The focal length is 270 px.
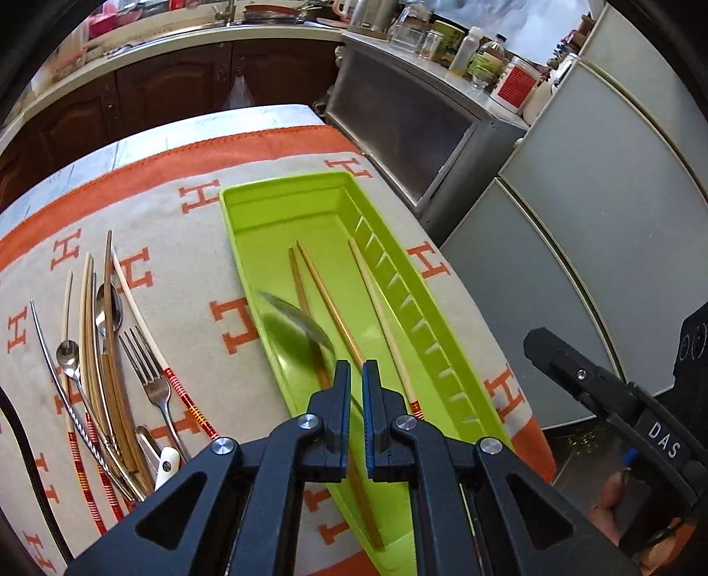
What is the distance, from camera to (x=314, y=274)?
22.0 centimetres

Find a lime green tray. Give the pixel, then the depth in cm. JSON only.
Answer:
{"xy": [283, 186], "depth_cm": 21.1}

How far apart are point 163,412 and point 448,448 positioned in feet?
0.576

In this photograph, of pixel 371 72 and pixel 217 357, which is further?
pixel 371 72

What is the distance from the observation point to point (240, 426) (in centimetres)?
15.5

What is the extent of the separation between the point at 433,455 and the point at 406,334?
6.14 inches

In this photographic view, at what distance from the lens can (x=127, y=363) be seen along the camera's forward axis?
0.146 m

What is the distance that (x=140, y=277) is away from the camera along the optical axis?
179mm

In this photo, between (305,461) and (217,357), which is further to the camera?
(217,357)

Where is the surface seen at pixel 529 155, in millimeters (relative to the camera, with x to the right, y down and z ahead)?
(333, -273, 378)

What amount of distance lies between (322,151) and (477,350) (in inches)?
11.69

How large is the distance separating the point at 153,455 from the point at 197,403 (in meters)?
0.054

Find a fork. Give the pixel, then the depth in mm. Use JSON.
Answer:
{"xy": [151, 372], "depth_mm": 149}

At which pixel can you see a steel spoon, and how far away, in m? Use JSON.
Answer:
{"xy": [301, 316], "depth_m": 0.191}

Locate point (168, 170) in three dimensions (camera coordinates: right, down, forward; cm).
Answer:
(-21.5, -15.2, 23.9)

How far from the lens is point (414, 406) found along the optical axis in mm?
184

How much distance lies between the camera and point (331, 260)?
234 millimetres

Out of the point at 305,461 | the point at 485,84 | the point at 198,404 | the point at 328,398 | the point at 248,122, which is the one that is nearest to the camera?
the point at 305,461

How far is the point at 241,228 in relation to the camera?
0.219 meters

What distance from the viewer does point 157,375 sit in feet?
0.493
